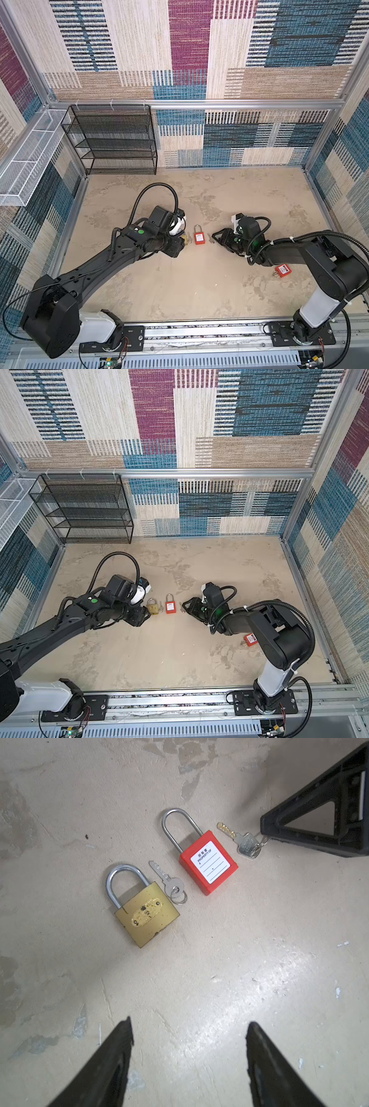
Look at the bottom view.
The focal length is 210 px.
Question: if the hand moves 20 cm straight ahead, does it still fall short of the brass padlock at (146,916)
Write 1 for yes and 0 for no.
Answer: 0

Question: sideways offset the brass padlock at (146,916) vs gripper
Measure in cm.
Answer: Left 3.7 cm.

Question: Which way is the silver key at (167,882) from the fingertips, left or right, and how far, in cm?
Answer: Left 2.0 cm.

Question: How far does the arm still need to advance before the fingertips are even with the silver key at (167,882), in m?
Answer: 0.142 m.

